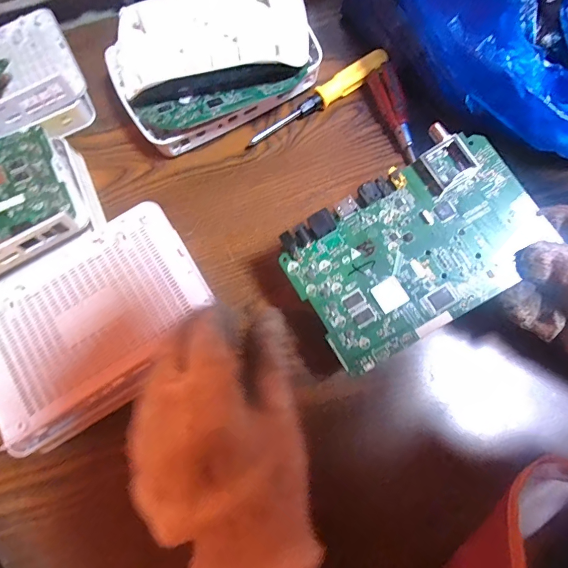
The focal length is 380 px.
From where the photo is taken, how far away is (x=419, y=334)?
0.26m

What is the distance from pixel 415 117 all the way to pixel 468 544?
0.36m

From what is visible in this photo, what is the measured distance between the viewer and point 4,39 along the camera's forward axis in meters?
0.37

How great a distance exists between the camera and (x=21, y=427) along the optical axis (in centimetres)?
26.9

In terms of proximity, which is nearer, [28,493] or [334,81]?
[28,493]

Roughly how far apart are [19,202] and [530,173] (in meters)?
0.45

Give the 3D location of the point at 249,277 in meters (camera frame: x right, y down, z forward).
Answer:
(-0.030, -0.006, 0.326)

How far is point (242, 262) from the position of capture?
1.082 ft

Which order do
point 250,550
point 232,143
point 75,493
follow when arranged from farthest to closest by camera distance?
point 232,143 > point 75,493 > point 250,550

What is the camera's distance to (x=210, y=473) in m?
0.17

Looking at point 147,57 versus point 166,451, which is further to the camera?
point 147,57

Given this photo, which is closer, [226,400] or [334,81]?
[226,400]

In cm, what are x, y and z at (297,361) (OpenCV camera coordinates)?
(1.1, 6.3, 30.5)

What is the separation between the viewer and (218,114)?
32.1cm

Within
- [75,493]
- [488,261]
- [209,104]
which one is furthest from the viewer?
[209,104]

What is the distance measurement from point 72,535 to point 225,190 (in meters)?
0.30

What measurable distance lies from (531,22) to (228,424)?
0.34m

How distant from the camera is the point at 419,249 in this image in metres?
0.26

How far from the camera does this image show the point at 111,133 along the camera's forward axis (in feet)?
1.21

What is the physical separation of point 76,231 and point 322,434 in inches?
10.12

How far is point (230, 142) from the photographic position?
36.1 centimetres

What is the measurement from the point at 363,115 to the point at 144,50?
0.704ft

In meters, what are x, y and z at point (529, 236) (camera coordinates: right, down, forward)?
(0.163, -0.032, 0.250)
